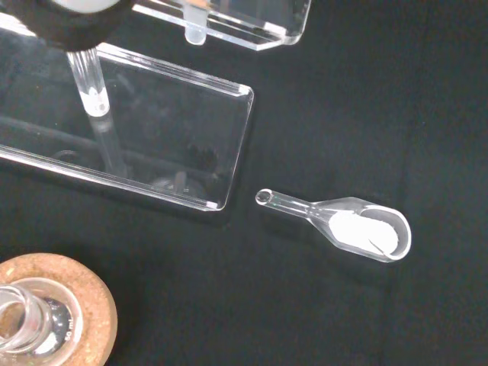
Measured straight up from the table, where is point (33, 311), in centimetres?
8.3
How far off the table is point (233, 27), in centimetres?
17.4
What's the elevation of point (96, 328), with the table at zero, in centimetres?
2.5
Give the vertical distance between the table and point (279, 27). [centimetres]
17.7
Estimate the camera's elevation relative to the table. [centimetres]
29.7
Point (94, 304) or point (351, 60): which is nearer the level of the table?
point (351, 60)
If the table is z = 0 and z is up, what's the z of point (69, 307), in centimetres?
2.9
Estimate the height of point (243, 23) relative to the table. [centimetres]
17.5
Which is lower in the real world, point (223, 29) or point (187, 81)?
point (187, 81)
